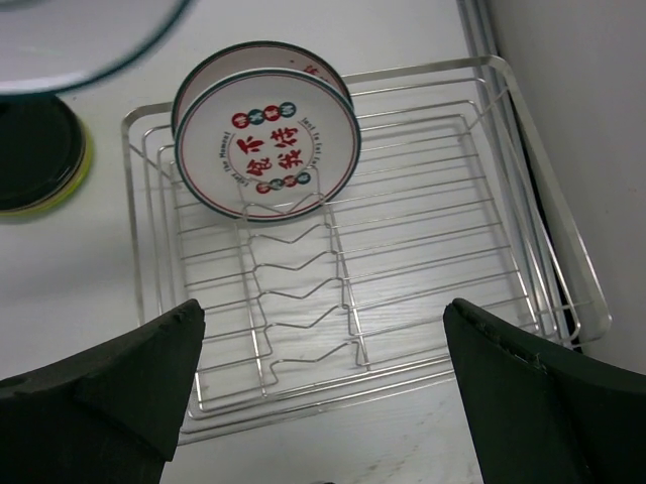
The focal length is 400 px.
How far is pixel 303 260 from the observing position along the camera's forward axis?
1.480 ft

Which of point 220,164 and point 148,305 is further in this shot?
point 148,305

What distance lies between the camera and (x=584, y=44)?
435 mm

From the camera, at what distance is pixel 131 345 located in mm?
98

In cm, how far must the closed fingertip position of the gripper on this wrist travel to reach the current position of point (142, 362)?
6.7

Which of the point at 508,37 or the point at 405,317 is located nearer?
the point at 405,317

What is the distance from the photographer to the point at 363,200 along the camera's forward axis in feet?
1.562

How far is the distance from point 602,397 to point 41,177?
512mm

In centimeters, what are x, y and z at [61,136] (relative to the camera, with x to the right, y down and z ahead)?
(-29.8, -12.1, 43.8)

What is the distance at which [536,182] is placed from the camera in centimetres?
51.6

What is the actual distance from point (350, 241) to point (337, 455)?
226mm

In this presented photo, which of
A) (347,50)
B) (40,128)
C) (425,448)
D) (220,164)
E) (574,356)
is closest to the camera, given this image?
(574,356)

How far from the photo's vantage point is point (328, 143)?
0.378m

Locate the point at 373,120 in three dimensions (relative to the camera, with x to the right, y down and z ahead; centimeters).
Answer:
(5.9, -16.0, 50.8)

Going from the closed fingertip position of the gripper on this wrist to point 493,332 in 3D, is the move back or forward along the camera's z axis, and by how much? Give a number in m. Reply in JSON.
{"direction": "back", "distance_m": 0.043}

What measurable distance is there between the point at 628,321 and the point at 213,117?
45.9 centimetres

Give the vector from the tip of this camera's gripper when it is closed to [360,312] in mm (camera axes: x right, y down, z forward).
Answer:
(38, 51, 291)

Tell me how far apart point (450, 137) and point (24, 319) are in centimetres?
53.5

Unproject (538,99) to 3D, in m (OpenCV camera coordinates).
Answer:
(0.280, -0.194, 0.522)

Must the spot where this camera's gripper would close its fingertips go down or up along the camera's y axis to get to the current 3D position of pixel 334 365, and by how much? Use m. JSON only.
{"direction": "down", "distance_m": 0.105}

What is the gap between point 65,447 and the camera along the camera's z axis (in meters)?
0.070

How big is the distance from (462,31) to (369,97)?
0.595ft

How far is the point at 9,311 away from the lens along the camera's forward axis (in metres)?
0.417

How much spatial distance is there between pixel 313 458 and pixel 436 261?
24.9cm

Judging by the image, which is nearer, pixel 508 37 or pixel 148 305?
pixel 148 305

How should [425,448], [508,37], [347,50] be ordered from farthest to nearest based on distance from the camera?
[508,37], [347,50], [425,448]

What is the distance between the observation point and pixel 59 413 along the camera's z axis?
6.9cm
